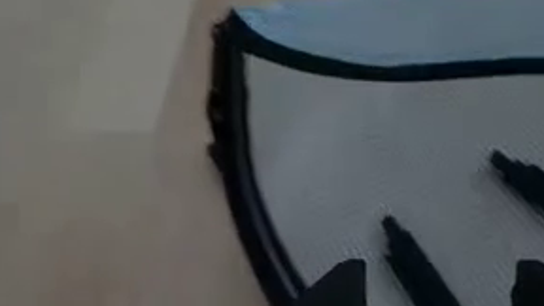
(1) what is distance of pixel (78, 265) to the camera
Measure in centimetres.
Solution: Roughly 24.1 centimetres.
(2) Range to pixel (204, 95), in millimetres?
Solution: Roughly 282 millimetres.
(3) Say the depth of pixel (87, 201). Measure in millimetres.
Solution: Roughly 258 millimetres.
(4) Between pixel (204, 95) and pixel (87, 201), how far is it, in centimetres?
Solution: Roughly 6.7 centimetres.
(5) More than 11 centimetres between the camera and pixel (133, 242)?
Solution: Yes.
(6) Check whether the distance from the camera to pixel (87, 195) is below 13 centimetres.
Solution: No.
